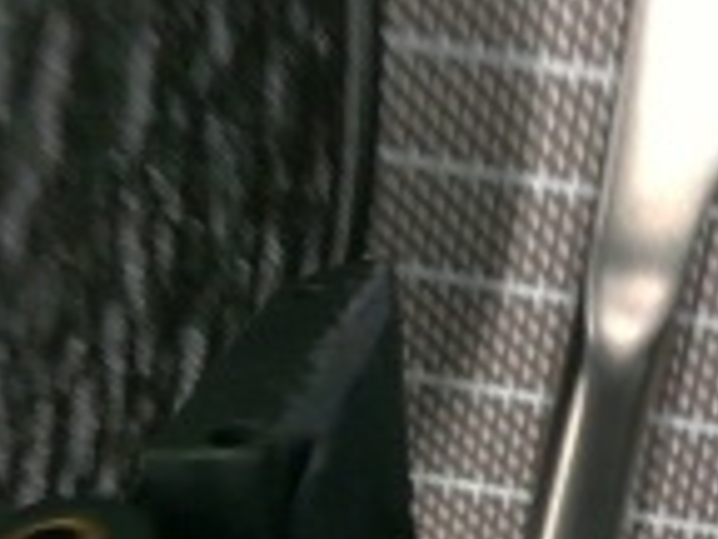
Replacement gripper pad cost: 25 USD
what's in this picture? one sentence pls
A blurry close-up of a black gripper finger, a dark streaky surface on the left, and a shiny object on the right over a woven-looking surface with pale lines.
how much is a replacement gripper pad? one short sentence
A replacement gripper pad costs 25 USD.
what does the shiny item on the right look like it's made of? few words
Polished metal, probably steel
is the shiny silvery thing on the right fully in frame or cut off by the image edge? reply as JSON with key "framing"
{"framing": "cut off"}
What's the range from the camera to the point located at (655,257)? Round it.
12 centimeters
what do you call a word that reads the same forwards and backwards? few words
A palindrome
